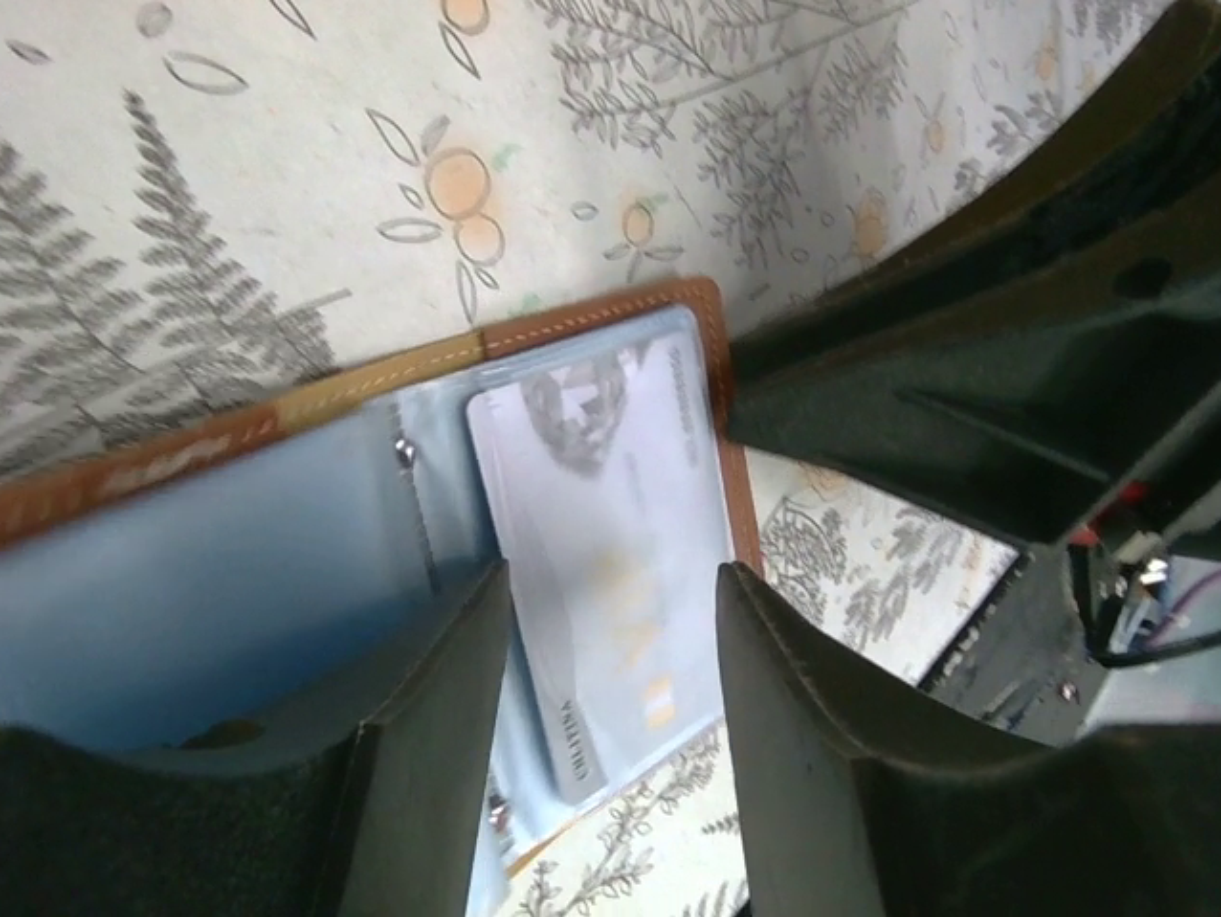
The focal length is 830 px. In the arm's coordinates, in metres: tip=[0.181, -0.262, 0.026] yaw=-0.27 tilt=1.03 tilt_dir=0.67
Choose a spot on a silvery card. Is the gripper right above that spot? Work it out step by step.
Silvery card: at (596, 448)
Spot straight below the gripper: (577, 563)
Error right in the picture ≈ 0.005 m
Error up in the picture ≈ 0.021 m
Picture right, in the arm's axes = (cos(yaw), sin(yaw)) = (cos(-0.27), sin(-0.27)) = (0.964, -0.267)
Picture up, in the arm's axes = (-sin(yaw), cos(yaw)) = (0.267, 0.964)
Move = error right × picture right + error up × picture up = 0.005 × (0.964, -0.267) + 0.021 × (0.267, 0.964) = (0.010, 0.019) m
New position = tip + move = (0.181, -0.262) + (0.010, 0.019) = (0.191, -0.243) m
Length of the move = √(0.010² + 0.019²) = 0.021 m
Lined up (within 0.02 m)? 0.021 ≥ 0.02, so no
